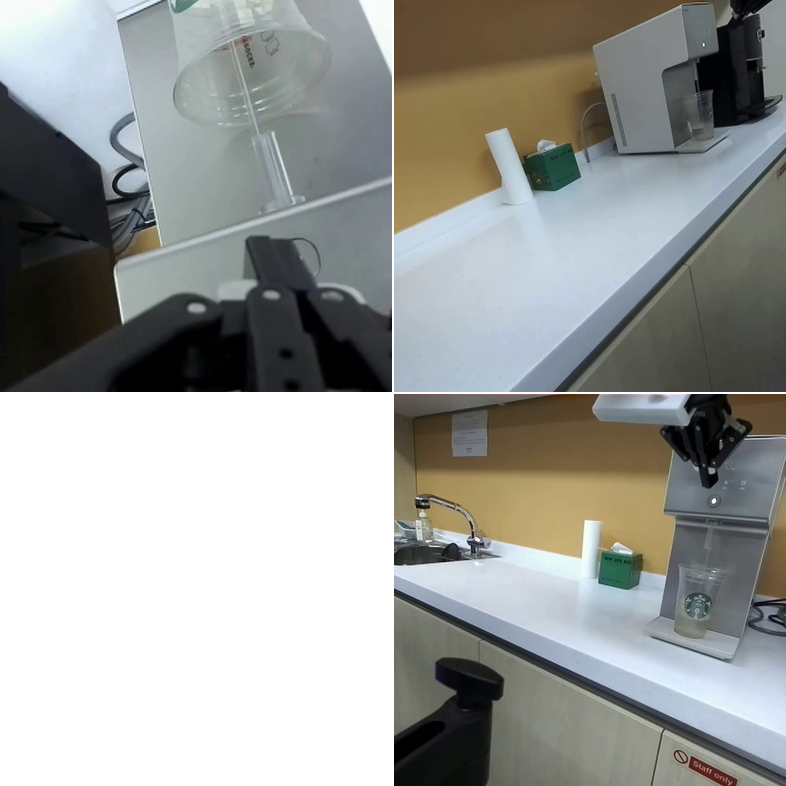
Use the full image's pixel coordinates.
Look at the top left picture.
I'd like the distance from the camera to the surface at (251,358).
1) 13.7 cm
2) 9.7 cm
2) 9.7 cm

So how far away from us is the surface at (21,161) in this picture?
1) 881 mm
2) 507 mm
2) 507 mm

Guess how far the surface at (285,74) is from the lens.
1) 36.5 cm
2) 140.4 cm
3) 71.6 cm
1) 36.5 cm

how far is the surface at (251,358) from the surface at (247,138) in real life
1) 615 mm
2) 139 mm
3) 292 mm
3) 292 mm

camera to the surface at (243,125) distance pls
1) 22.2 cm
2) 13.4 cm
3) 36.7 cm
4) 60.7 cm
3) 36.7 cm

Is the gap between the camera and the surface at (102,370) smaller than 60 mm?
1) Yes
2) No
2) No

